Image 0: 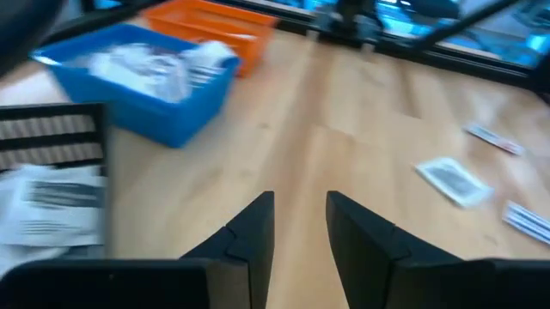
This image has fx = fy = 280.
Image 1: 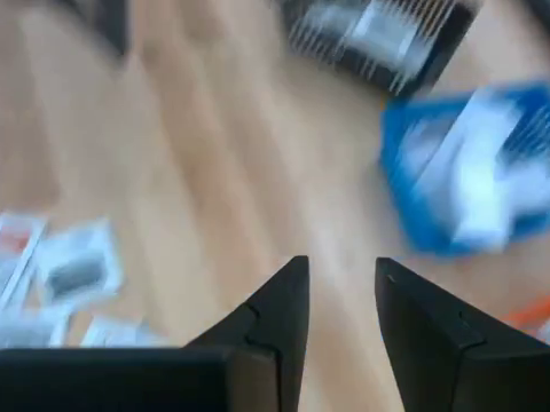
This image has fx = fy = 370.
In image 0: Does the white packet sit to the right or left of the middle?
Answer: right
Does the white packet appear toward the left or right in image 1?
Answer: left
